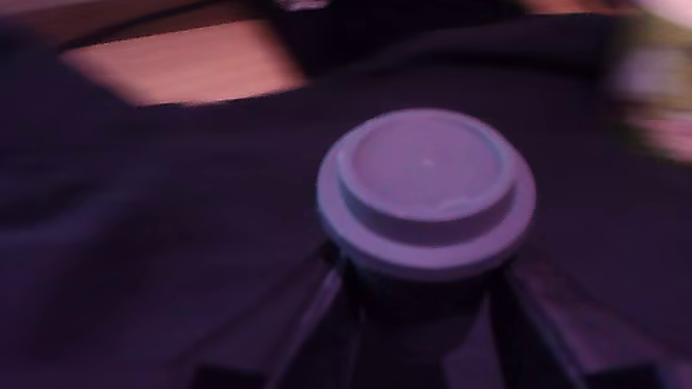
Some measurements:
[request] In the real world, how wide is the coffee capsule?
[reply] 3.2 centimeters
